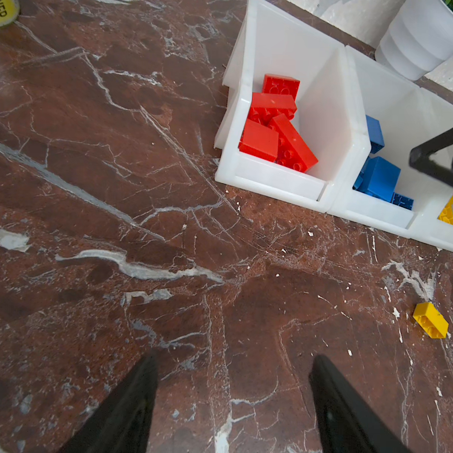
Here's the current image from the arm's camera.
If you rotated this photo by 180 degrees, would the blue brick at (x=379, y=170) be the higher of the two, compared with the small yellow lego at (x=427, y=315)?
No

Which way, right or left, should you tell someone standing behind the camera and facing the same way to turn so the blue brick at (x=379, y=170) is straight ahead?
Right

